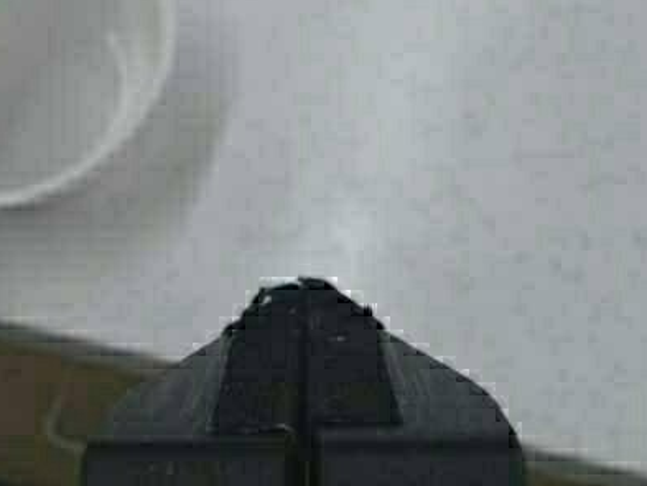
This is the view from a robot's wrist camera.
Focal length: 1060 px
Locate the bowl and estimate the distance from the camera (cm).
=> x=20, y=63, 47.8 cm
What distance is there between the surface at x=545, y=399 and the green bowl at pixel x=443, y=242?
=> Green bowl not found
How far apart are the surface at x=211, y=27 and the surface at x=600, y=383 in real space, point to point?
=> 23.2 cm
